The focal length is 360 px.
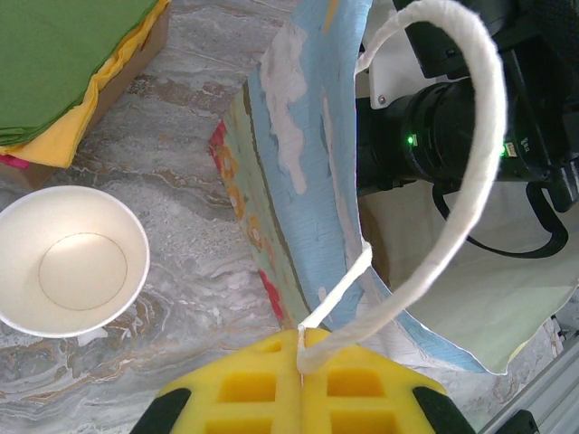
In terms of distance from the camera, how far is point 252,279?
1.182 feet

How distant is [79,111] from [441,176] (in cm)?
25.2

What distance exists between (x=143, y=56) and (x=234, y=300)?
0.248 meters

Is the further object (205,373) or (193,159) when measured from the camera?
(193,159)

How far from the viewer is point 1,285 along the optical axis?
0.199m

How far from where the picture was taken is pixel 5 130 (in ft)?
0.794

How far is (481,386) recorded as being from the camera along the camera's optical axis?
45.7 centimetres

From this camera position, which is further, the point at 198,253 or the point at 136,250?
the point at 198,253

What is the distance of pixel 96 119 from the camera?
0.316 m

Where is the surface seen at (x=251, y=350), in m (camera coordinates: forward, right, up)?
(0.079, -0.010, -0.029)

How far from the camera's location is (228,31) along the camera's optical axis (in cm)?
41.5

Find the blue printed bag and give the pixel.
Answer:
(308, 163)

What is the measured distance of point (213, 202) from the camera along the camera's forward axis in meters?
0.360

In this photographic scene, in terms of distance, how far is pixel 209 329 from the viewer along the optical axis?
0.332 metres

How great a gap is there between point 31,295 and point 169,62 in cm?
25.9

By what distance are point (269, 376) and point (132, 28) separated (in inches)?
12.69

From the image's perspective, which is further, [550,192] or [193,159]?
[193,159]

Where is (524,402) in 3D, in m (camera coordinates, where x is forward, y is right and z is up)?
(0.484, 0.317, -0.256)
